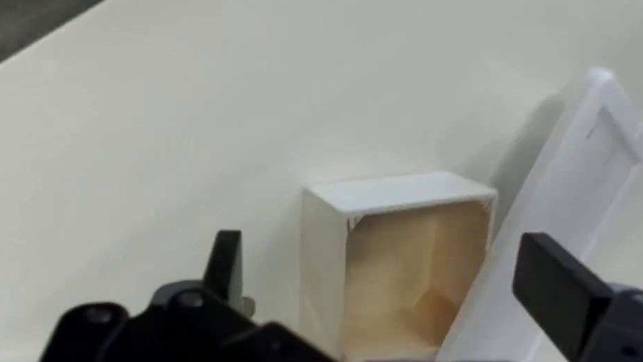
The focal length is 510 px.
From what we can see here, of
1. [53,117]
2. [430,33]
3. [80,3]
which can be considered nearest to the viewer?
[53,117]

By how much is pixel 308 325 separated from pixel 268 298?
0.128 ft

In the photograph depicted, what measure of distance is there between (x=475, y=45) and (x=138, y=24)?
260mm

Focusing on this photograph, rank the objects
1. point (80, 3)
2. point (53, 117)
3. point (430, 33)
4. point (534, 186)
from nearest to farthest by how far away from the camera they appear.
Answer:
1. point (53, 117)
2. point (430, 33)
3. point (534, 186)
4. point (80, 3)

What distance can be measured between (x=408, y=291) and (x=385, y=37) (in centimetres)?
22.3

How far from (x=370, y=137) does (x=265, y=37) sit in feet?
0.372

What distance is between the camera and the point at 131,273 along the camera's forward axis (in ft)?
1.141

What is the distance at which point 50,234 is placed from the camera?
0.317 metres

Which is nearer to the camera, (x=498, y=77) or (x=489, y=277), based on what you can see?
(x=489, y=277)

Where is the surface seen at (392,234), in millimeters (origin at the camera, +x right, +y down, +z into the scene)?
(59, 45, 438)

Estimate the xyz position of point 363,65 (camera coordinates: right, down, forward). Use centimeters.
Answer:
(3.0, -8.5, 38.2)

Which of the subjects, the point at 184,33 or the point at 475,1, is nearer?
the point at 184,33

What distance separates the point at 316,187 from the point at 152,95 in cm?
13.5

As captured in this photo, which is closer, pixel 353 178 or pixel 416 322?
pixel 353 178

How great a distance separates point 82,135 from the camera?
1.017 feet

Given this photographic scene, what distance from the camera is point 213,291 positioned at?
0.392ft

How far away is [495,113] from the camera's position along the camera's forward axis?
0.450m

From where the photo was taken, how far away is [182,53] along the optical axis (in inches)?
12.73

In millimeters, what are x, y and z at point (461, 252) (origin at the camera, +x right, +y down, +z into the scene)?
(115, 60, 436)

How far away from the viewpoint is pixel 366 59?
38.2 cm

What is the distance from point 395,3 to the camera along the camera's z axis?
38.0cm

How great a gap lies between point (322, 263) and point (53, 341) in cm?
28.4

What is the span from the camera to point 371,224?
42.6 centimetres
